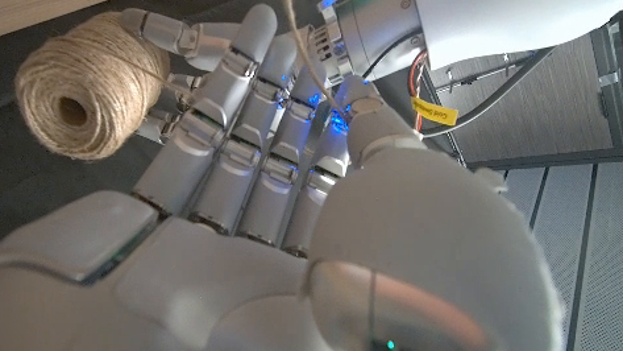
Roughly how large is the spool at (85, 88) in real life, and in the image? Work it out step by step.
True span ≈ 8.7 cm
Opposite edges: (40, 140), (132, 36)
Apparent span = √((132 − 40)² + (140 − 36)²) = 139 px
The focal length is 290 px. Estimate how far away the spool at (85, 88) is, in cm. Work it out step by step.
Depth = focal length × true span ÷ apparent span = 290 × 8.7 ÷ 139 = 18.2 cm
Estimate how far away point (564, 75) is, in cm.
158.0
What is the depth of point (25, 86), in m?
0.169
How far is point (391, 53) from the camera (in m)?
0.190
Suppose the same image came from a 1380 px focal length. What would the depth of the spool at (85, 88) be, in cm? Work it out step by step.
Depth = focal length × true span ÷ apparent span = 1380 × 8.7 ÷ 139 = 86.4 cm
